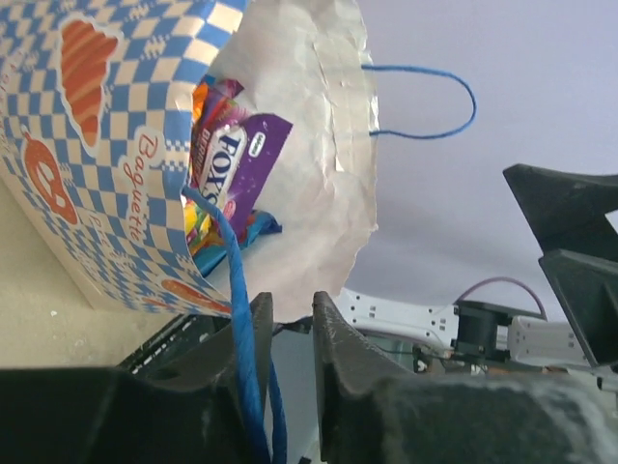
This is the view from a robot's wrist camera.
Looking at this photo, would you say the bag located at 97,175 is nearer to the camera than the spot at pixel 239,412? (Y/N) N
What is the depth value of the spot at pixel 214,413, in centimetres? It's 4.9 centimetres away.
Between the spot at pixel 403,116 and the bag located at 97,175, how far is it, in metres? 0.624 metres
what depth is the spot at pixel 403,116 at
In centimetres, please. Roughly 70.3 centimetres from the viewpoint.
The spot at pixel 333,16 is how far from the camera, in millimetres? Roughly 366 millimetres.
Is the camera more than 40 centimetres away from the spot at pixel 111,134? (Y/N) N
